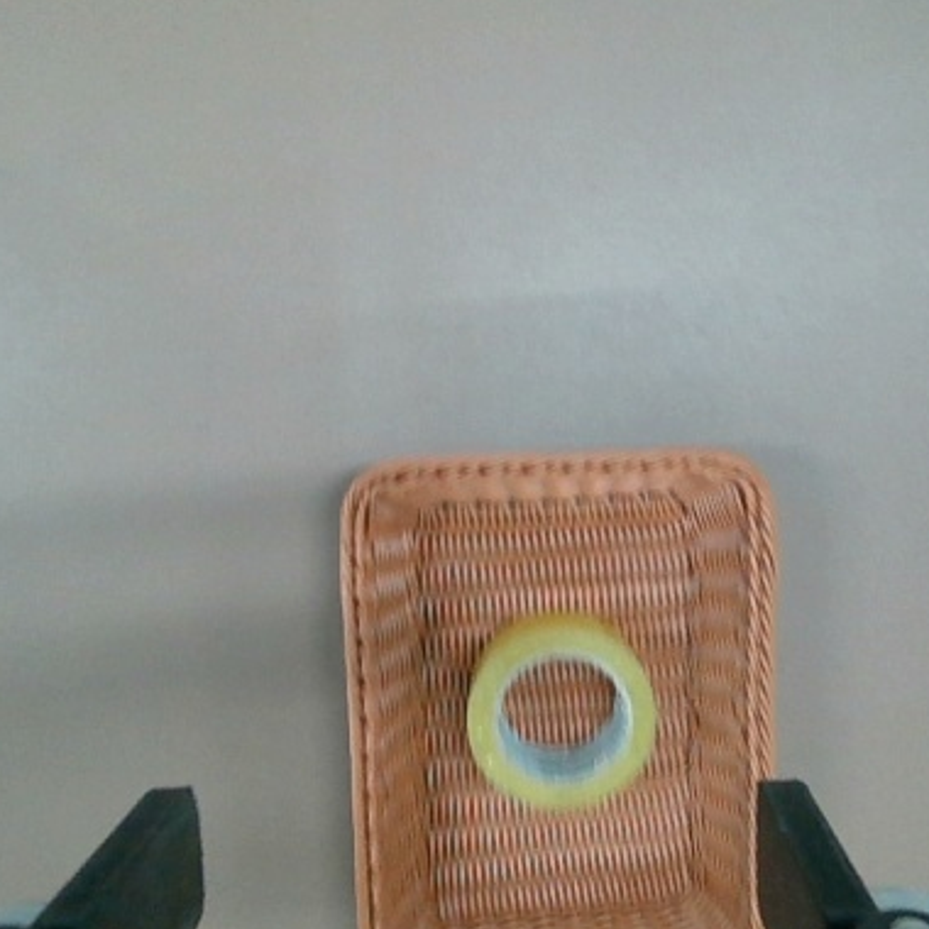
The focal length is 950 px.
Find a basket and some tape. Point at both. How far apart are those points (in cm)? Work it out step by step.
Basket: pixel (512, 915), depth: about 61.0 cm
Tape: pixel (543, 776), depth: about 57.4 cm
Offset across the image: about 10.6 cm
Depth offset = 61.0 - 57.4 = 3.6 cm
Distance = sqrt(offset across the image^2 + depth offset^2) = sqrt(10.6^2 + 3.6^2) = 11.2 cm
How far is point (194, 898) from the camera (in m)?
0.147
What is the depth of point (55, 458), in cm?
57.4
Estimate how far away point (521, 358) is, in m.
0.579
